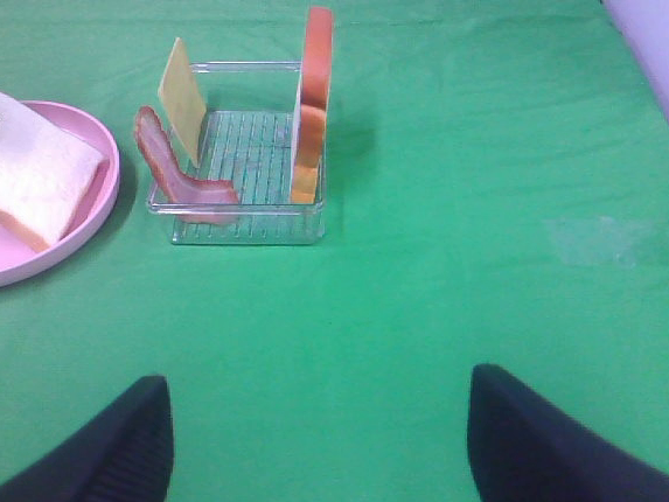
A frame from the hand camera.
### Along the approach axis only, how far from the fingertips to the bread slice at (23, 178)? Report lengths in cm.
around 36.1cm

### What's the spacing between the jaw tips and the bacon at (185, 189)? Report lengths in cm.
around 37.6cm

### How far is the bread slice at (23, 178) laterally from where the fingertips are? Report lengths in cm.
22.1cm left

